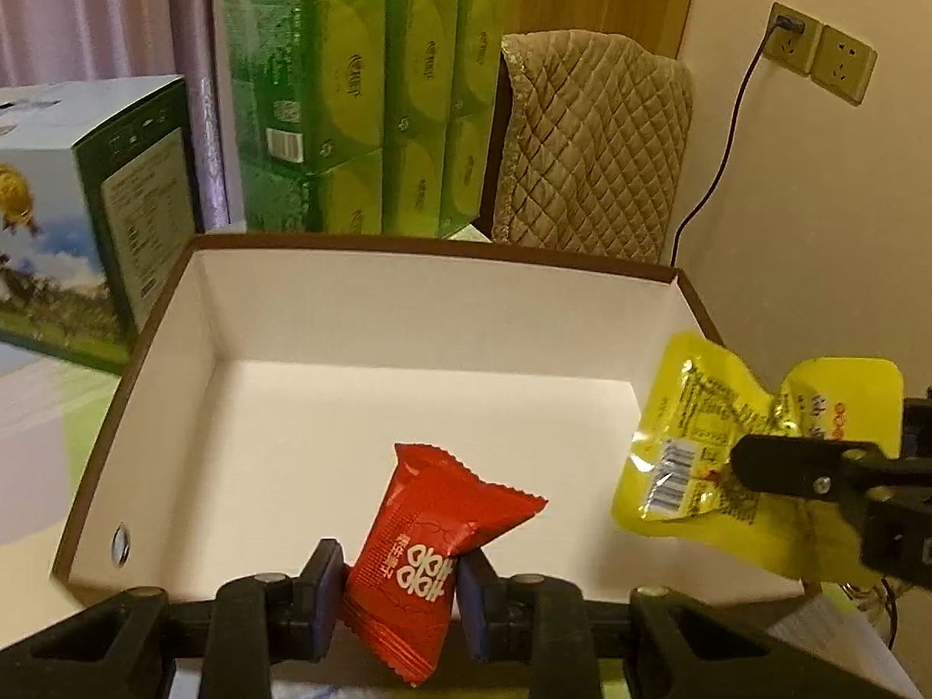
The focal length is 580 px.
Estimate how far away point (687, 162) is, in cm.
78.7
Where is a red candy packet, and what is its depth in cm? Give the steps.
Position in the image: (416, 565)
Edge pixels: (361, 638), (471, 473)
Size in pixels = √((471 - 361)² + (638 - 473)²) = 198 px
Physical size ≈ 5.3 cm
Depth = focal length × physical size / size in pixels = 580 × 5.3 / 198 = 15.5 cm
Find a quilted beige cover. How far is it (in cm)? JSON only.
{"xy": [593, 150], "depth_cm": 67.1}
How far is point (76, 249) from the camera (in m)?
0.322
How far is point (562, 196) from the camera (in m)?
0.678
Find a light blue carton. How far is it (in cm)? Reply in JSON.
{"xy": [31, 219], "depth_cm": 31.1}
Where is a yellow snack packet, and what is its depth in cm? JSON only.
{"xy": [693, 442], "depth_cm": 19.3}
